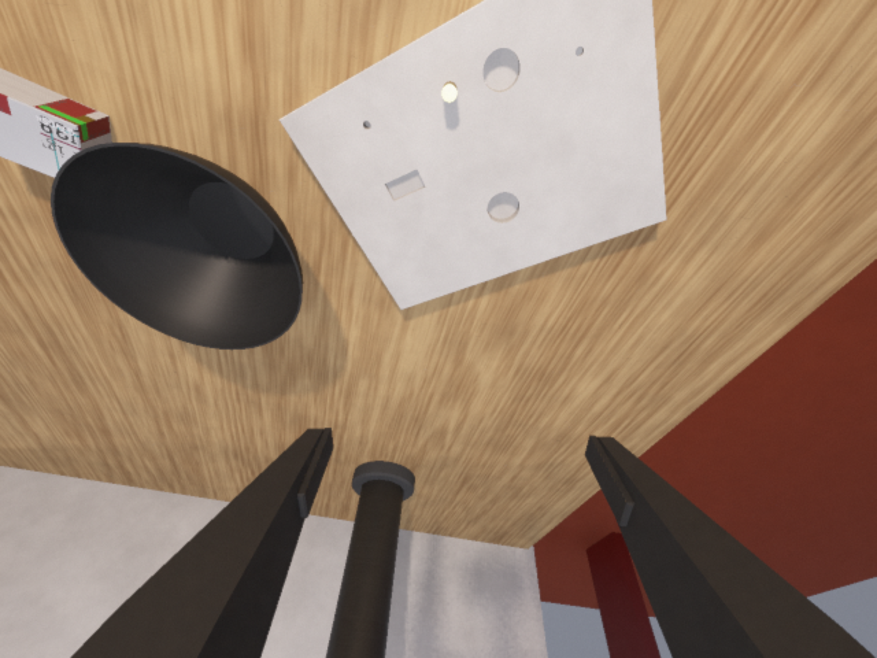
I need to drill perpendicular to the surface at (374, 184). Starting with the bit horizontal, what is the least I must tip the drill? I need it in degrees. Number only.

90

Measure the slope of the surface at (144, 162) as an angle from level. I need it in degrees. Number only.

57

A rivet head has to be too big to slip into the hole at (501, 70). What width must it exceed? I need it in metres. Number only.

0.021

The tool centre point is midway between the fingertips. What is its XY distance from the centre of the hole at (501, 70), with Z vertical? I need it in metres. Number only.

0.083

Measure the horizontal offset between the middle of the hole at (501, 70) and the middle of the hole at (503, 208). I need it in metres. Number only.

0.080

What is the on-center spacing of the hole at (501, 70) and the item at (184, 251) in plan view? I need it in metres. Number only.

0.221

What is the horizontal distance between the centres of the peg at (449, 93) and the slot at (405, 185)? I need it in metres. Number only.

0.063

